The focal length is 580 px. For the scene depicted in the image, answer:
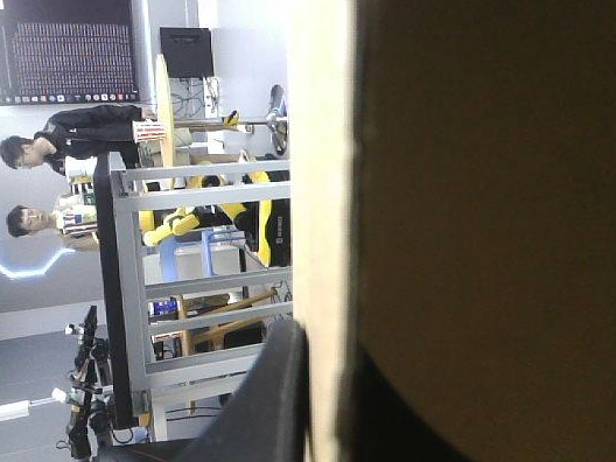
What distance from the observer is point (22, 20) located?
5513mm

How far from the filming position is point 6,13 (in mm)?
5464

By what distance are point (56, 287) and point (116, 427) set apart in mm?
4758

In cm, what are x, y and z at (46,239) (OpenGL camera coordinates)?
(-270.5, -8.7, -601.7)

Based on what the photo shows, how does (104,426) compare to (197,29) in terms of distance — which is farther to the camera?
(197,29)

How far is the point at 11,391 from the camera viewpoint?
5.09 meters

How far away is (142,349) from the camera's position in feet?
6.33

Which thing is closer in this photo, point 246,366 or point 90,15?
point 246,366

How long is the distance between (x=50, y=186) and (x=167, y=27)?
1.96 meters

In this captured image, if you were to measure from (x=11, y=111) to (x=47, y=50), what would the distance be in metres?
0.69

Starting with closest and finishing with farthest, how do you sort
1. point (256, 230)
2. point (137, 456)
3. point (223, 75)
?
point (137, 456), point (256, 230), point (223, 75)

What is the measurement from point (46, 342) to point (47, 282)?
63.0cm

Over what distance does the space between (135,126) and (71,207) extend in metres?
0.91

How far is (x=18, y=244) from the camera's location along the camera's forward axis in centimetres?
595.8

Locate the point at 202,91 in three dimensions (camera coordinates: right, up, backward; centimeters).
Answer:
(-105.9, 140.3, -575.2)

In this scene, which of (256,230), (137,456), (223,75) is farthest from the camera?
(223,75)

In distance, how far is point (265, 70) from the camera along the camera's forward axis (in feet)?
13.08

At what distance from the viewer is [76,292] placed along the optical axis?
6.26 m

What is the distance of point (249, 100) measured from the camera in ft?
14.71

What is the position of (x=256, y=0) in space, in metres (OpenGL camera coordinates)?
(-0.367, 1.635, -4.045)

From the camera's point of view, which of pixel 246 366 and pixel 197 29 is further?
pixel 197 29

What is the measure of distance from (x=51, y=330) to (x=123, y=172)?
4.92 m

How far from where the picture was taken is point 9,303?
610.1 centimetres
